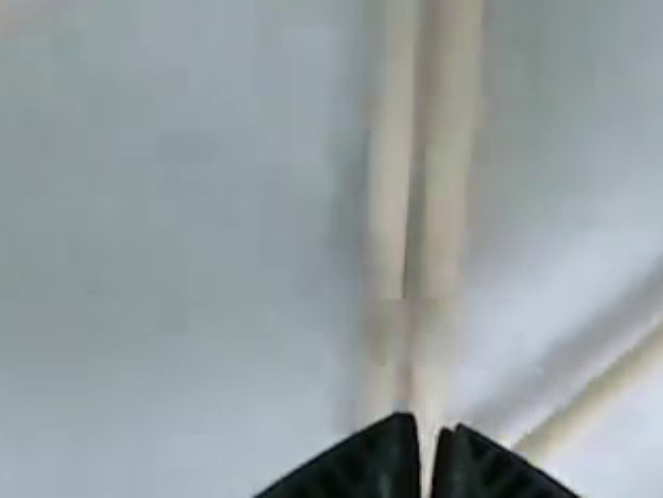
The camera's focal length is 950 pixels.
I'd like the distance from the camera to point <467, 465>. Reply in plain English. Relative to the camera, point <467, 465> sits at a depth of 4.7 inches.
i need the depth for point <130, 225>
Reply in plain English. The depth at point <130, 225> is 5.2 inches.
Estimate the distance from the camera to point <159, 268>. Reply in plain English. Point <159, 268> appears at a camera distance of 5.2 inches.
